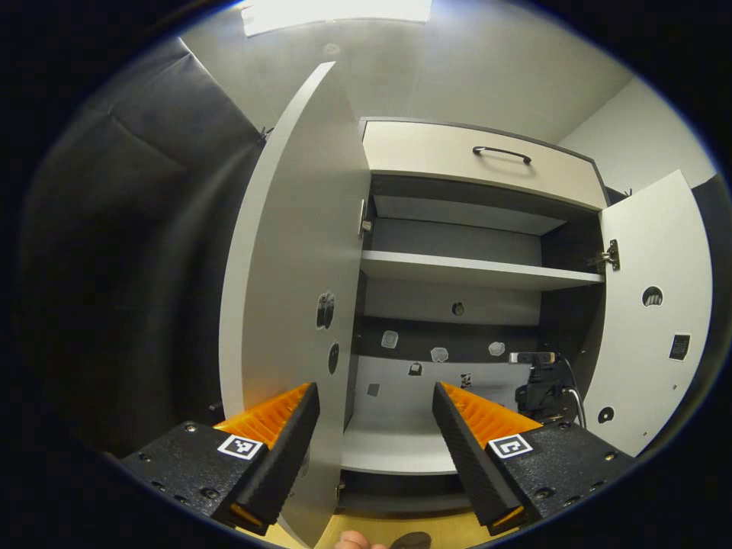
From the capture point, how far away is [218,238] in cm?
54.5

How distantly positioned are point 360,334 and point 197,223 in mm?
506

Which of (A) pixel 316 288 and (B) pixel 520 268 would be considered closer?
(A) pixel 316 288

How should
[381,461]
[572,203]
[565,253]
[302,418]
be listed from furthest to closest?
[565,253] > [381,461] > [572,203] > [302,418]

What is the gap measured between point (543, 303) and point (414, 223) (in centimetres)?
42.8

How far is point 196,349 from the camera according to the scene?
44.3 cm

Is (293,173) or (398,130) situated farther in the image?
(398,130)

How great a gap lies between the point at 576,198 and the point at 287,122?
46.2 cm

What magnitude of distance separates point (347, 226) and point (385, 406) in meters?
0.55

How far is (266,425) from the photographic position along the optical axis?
8.4 cm

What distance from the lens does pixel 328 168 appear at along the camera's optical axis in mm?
178

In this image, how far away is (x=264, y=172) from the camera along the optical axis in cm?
10.4

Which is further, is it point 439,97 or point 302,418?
point 439,97

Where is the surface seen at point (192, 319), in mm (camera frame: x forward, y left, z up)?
(447, 399, -115)

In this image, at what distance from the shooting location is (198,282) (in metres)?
0.47

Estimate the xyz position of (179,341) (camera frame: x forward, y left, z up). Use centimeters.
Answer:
(40.0, 41.1, -16.2)

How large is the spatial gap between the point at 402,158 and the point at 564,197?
0.971ft

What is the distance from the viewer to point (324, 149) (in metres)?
0.16

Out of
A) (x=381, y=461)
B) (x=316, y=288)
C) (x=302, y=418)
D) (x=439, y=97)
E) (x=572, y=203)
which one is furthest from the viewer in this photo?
(x=439, y=97)

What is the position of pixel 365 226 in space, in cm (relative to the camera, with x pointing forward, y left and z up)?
(34.0, 0.1, 7.8)

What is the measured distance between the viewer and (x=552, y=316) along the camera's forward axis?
1.548ft

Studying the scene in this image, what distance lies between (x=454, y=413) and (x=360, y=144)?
32.4 centimetres

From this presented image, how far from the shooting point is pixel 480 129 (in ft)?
1.16
